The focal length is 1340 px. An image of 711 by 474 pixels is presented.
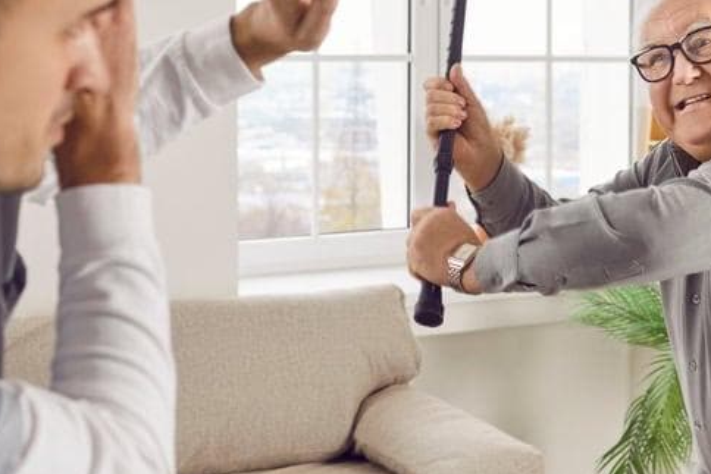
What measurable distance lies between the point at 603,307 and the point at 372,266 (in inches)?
29.4

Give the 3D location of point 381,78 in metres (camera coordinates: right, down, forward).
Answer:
(0.08, -0.48, 4.08)

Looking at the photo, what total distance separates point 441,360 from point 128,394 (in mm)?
3062

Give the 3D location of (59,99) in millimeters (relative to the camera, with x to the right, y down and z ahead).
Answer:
(-188, -88, 877)

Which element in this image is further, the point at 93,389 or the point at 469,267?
the point at 469,267

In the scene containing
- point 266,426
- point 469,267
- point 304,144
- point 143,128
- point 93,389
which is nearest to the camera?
point 93,389

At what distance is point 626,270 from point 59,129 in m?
0.93

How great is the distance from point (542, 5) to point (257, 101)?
1.04m

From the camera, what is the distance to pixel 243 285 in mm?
3782

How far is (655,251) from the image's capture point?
1.64m

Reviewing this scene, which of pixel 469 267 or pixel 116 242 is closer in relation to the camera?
pixel 116 242

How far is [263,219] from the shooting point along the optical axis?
13.0 feet

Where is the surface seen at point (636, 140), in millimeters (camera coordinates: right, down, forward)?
(919, -317, 4334)

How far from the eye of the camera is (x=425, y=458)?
9.69 feet

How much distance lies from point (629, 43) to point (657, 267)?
2975 mm

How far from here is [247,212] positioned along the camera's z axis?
3.94m

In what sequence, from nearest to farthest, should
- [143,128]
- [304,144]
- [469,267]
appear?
[143,128] < [469,267] < [304,144]

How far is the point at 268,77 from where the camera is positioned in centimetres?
393

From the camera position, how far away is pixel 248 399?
3.15m

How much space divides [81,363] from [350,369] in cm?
238

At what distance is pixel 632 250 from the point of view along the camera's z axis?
165 cm

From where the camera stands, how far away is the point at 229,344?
3189mm
